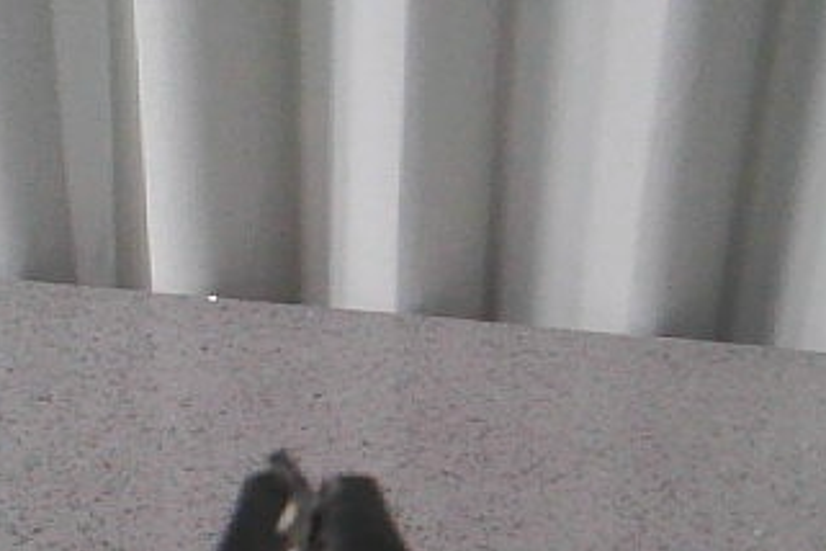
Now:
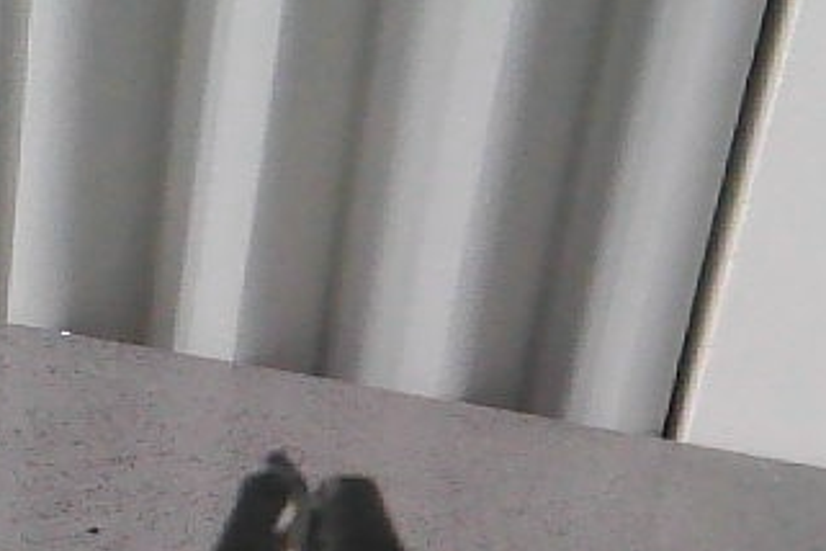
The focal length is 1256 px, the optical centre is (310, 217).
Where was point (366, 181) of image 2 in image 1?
[524, 100]
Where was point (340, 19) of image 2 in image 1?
out of view
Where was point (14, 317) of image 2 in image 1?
[159, 285]
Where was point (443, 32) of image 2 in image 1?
out of view
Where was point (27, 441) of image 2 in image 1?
[184, 441]
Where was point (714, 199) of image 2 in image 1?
out of view
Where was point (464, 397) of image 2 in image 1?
[659, 330]
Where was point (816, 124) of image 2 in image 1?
out of view
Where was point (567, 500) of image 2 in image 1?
[794, 455]
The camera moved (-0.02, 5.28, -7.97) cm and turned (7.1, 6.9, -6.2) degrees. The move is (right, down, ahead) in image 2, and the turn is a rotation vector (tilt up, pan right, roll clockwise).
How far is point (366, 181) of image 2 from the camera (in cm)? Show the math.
In image 1: (524, 100)
Lens distortion: small
Without the rotation = (524, 100) rotated by (-7.1, -6.9, 6.2) degrees = (373, 272)
Disparity in y = 272 − 181 = 91 px
Pixels from centre = 272 − 217 = 55 px
Depth = (focal length × move down − pixels from centre × move ahead) ÷ disparity = (1256 × 5.28 − 55 × (-7.97)) ÷ 91 = (6631.68 − (-438.35)) ÷ 91 = 7070.03 ÷ 91 = 77.7 cm
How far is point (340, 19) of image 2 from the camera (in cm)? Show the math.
In image 1: out of view, so can't triangulate
Depth ≈ 74.4 cm
